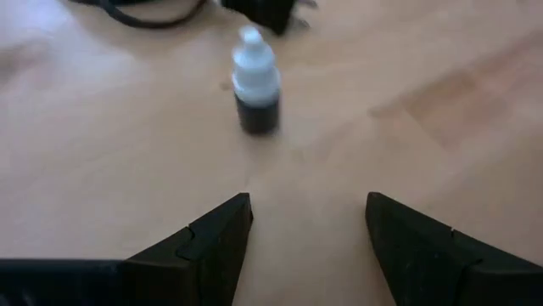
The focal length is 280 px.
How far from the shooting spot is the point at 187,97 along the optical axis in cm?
13.8

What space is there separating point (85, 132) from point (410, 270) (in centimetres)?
14.3

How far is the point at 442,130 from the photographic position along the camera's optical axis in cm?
12.6

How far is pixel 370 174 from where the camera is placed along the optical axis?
11.6cm

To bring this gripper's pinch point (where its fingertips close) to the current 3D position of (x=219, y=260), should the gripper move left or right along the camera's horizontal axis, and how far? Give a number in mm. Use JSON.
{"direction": "left", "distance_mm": 25}

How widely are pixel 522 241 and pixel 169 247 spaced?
0.125 m

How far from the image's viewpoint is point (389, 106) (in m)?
0.133

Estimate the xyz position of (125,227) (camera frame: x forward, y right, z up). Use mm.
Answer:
(107, -58, -28)

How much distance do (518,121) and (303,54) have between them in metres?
0.109

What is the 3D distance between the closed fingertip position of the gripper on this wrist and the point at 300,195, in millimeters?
4

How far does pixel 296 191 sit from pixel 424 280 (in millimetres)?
58

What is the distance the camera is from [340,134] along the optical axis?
0.126 metres

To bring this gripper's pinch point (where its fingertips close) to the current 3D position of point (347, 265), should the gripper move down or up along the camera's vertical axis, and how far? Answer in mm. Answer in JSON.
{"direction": "down", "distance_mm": 21}

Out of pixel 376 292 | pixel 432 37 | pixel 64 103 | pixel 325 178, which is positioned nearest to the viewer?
pixel 376 292

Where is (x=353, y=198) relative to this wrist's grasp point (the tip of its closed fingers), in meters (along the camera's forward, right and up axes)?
(0.002, 0.022, 0.002)

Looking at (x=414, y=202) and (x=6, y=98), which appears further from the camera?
(x=6, y=98)

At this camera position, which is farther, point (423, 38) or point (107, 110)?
point (423, 38)

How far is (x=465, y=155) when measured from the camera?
0.394 feet

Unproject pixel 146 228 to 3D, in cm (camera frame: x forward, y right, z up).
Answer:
(10.6, -5.0, -2.8)

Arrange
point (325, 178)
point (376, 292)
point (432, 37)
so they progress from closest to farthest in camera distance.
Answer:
point (376, 292) → point (325, 178) → point (432, 37)

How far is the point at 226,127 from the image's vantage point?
12.9 cm

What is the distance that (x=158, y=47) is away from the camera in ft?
0.511

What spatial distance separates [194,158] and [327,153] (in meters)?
0.059

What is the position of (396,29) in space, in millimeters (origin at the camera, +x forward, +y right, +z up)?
(161, 72, 75)

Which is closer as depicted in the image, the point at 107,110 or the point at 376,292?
the point at 376,292

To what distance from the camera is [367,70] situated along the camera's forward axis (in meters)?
0.145

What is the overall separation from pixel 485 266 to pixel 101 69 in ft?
0.587
